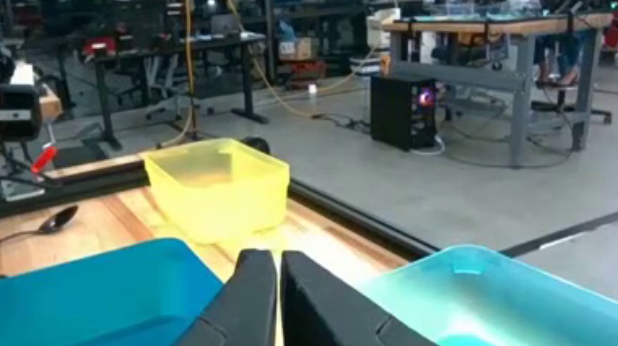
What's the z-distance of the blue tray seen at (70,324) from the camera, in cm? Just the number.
39.1
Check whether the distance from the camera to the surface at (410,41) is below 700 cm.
Yes.
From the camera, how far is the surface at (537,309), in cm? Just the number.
36.2
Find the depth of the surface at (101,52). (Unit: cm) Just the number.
396.7
